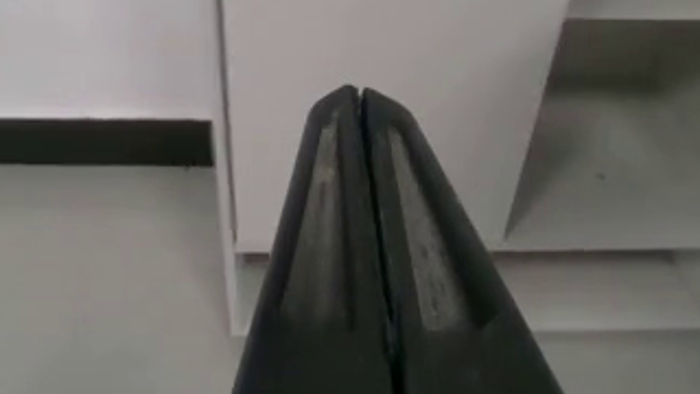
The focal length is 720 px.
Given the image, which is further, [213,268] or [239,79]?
[213,268]

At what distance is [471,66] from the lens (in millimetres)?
441

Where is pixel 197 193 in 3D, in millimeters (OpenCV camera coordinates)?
(-154, -4, 716)

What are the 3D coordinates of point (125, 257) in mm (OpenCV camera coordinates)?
(-206, 55, 648)

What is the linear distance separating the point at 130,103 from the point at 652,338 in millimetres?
527

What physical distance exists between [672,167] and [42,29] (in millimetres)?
568

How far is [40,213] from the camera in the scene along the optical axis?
0.67 metres

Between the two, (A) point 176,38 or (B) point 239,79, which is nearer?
(B) point 239,79

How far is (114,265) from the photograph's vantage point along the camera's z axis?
25.15 inches

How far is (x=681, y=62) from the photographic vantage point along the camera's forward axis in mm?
651

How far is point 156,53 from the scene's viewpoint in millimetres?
658

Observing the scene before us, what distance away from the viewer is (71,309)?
0.60m

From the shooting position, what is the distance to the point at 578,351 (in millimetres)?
627

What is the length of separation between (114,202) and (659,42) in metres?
0.54

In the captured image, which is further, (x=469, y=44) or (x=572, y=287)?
(x=572, y=287)

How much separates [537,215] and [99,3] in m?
0.42

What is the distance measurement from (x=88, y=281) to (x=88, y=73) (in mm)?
197

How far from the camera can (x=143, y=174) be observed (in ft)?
2.38

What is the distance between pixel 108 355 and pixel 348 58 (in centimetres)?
32.5

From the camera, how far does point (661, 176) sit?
61.4 cm

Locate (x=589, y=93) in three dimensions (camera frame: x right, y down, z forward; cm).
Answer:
(22.6, -9.9, 68.4)
